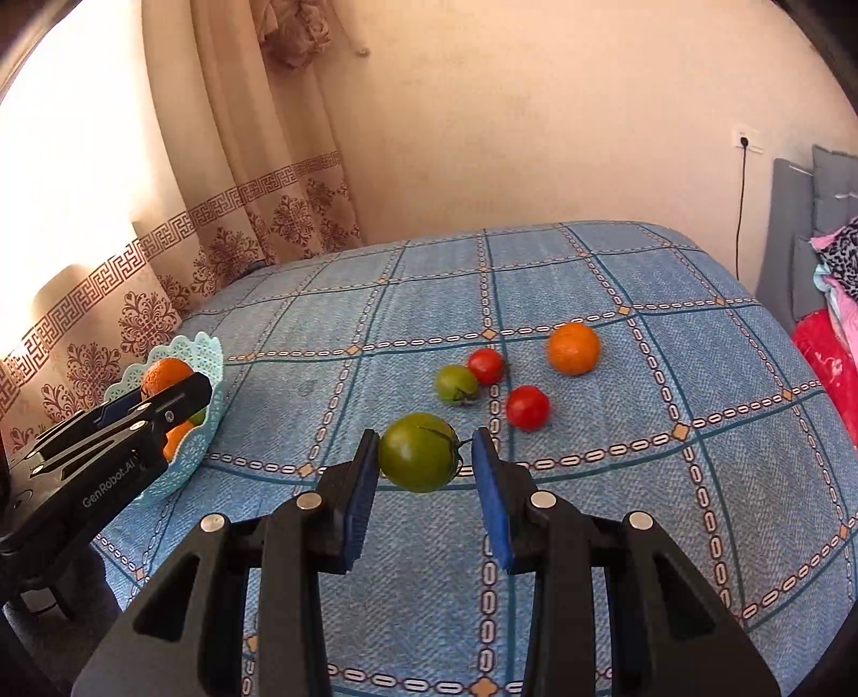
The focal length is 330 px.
Do you know how wide the green fruit near <418, 449> is?
A) 1.7 centimetres
B) 2.9 centimetres
C) 4.9 centimetres
D) 1.0 centimetres

B

Between the blue checked cover near <701, 422> and the orange near <573, 347>, what's the distance?
A) 2.5 centimetres
B) 6.6 centimetres
C) 10.7 centimetres
D) 4.0 centimetres

C

